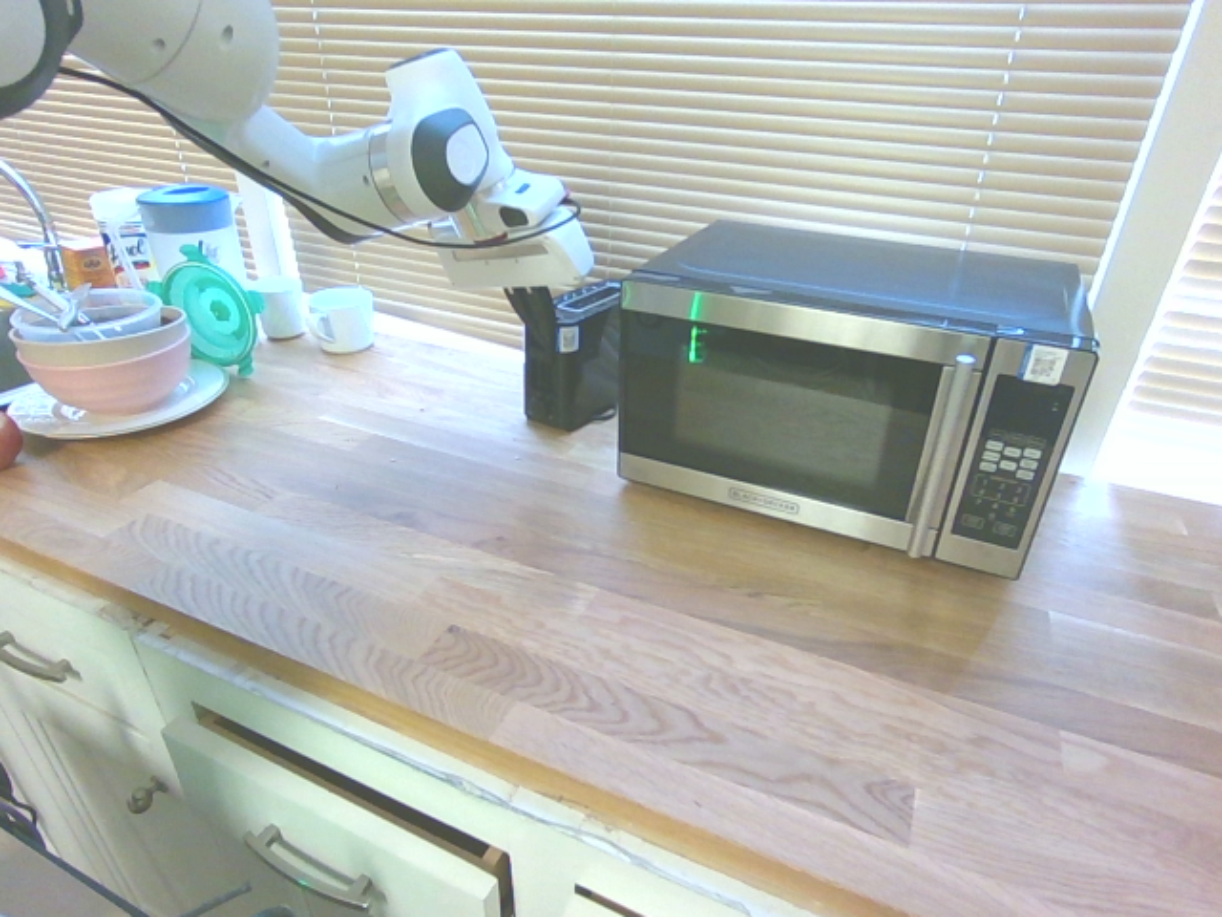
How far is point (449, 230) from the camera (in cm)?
85.8
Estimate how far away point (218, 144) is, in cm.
58.6
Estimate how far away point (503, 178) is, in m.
0.769
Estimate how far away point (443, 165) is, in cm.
66.5
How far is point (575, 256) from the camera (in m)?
0.788
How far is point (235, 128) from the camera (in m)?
0.555
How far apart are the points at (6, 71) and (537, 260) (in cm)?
51.7
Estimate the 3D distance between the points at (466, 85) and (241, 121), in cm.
24.7
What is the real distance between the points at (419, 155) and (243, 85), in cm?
17.4
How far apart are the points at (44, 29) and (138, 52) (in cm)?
10.8
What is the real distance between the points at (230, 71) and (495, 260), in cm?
38.3
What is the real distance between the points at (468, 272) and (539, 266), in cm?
10.8
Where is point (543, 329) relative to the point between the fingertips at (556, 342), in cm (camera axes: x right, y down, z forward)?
-1.4, -1.2, -2.4
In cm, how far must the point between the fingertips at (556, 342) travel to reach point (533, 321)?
4.2
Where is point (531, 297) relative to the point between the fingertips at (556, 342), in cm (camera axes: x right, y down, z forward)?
-2.5, -4.5, -5.6
